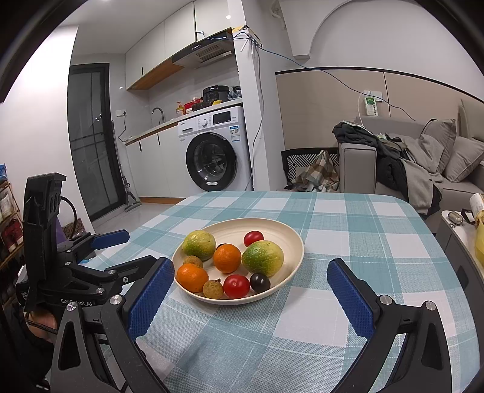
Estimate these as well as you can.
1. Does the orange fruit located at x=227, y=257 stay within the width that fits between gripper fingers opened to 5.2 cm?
yes
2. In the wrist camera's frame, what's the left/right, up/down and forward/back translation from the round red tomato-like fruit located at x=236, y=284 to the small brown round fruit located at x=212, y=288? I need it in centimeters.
left: 2.8 cm, down: 0.8 cm, forward: 0.5 cm
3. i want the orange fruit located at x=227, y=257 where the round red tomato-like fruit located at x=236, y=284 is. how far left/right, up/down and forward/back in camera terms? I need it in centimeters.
right: 1.4 cm, down: 2.0 cm, back: 4.6 cm
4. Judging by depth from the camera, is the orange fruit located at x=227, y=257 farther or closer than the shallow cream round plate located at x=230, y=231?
closer
